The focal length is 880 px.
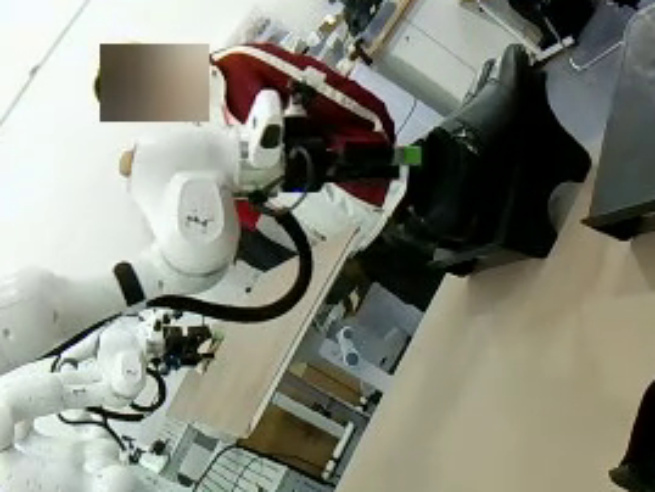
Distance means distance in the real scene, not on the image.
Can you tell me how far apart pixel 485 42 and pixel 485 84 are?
3.600 meters

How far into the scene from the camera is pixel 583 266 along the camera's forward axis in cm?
94.5

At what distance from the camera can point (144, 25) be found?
16.282 ft

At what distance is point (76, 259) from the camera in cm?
475.6

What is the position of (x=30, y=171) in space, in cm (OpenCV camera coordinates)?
(-164.2, -44.4, 470.8)

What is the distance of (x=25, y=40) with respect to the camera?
475.2cm

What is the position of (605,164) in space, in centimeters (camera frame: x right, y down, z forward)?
(27.3, -8.6, 85.2)

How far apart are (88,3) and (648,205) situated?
15.242 ft

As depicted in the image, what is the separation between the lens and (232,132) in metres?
1.039

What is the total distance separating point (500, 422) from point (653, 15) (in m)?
0.462

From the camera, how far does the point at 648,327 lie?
75.5 centimetres

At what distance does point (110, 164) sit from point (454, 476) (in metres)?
4.215

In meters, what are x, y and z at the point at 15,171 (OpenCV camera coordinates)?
(-1.717, -0.445, 4.673)

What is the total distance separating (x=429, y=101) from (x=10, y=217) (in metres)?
2.317

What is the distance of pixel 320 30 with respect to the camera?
4768 millimetres

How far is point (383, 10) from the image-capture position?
4476 millimetres

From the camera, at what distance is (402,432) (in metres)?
1.131
